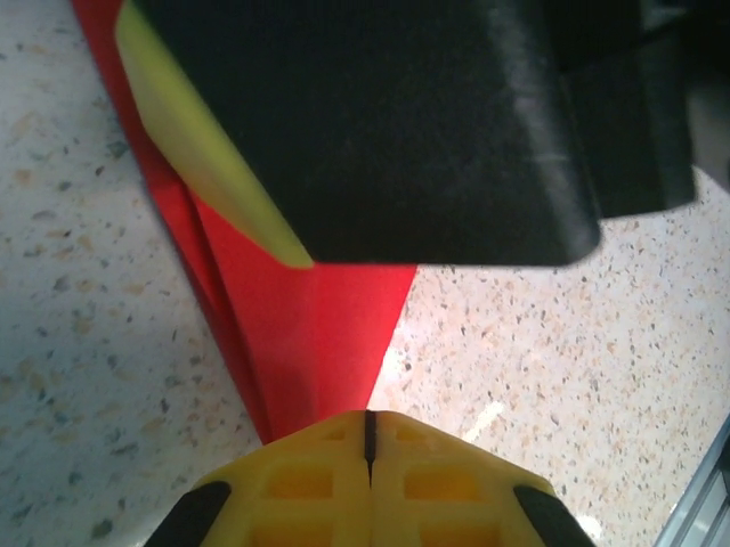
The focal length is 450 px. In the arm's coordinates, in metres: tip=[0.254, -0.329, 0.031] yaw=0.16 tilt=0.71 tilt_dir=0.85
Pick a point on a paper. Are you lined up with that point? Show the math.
Paper: pixel (319, 331)
Going straight down, the gripper lands at: (332, 411)
Offset right in the picture ≈ -0.003 m
Offset up in the picture ≈ 0.020 m
Picture right, in the arm's axes = (cos(yaw), sin(yaw)) = (cos(0.16), sin(0.16)) = (0.987, 0.159)
Picture up, in the arm's axes = (-sin(yaw), cos(yaw)) = (-0.159, 0.987)
Move = offset right · picture right + offset up · picture up = -0.003 · (0.987, 0.159) + 0.020 · (-0.159, 0.987) = (-0.006, 0.019) m
Goal = tip + move = (0.254, -0.329) + (-0.006, 0.019) = (0.248, -0.310) m
Length of the move = √((-0.006)² + 0.019²) = 0.01992 m
Lined up (within 0.02 m)? 0.01992 < 0.02, so yes
